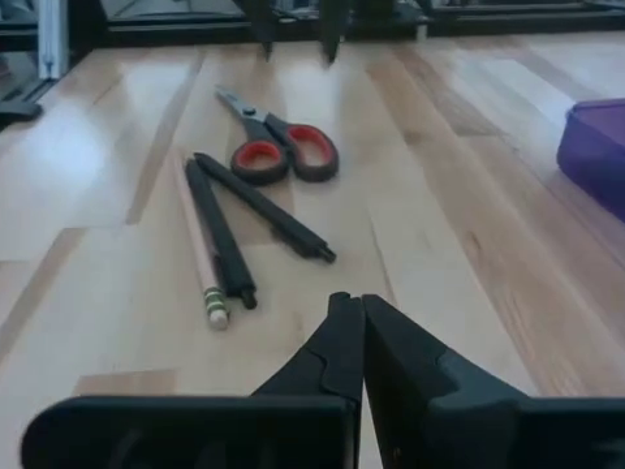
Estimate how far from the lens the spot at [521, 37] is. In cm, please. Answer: 56 centimetres
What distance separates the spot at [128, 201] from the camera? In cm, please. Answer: 26 centimetres
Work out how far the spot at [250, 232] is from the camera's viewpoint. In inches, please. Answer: 9 inches
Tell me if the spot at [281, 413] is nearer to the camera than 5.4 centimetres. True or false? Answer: true
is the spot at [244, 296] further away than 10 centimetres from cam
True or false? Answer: true
